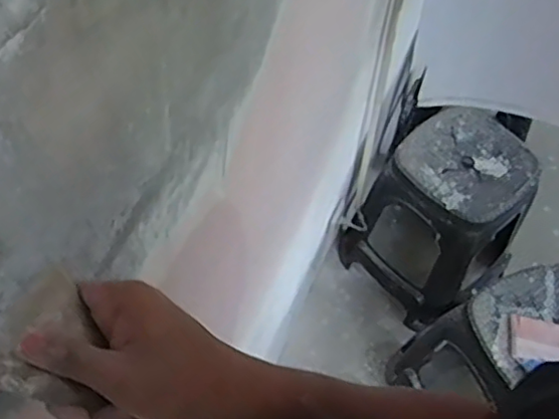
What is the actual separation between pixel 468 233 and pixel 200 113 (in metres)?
1.050

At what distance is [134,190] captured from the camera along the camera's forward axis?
0.405 metres

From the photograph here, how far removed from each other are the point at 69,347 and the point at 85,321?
2.6 centimetres

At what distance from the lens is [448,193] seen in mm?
1380

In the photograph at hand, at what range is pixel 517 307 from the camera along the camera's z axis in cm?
126.0

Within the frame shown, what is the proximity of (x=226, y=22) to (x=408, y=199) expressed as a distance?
1063mm

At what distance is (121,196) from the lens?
39.0 centimetres

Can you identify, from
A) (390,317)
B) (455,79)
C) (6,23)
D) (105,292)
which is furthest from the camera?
(390,317)

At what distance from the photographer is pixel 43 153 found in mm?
291

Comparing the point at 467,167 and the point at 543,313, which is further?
the point at 467,167

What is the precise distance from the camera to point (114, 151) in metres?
0.359

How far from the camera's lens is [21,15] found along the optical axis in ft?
0.796

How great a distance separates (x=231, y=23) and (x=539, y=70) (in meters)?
0.578

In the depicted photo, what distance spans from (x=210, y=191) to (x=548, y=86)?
23.03 inches

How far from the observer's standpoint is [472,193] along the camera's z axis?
1396 mm

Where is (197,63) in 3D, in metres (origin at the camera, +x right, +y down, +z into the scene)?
(-0.058, -0.102, 0.429)

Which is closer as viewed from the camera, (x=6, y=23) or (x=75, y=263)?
(x=6, y=23)

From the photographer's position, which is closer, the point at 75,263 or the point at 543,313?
the point at 75,263

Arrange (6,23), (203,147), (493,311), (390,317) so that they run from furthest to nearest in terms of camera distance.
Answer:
(390,317) > (493,311) > (203,147) > (6,23)

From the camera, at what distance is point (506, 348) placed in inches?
46.64

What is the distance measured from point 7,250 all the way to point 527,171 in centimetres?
134.8

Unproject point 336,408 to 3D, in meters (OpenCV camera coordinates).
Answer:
(0.035, 0.122, 0.376)

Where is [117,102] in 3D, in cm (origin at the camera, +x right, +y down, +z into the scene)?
(-9.0, -5.9, 33.8)
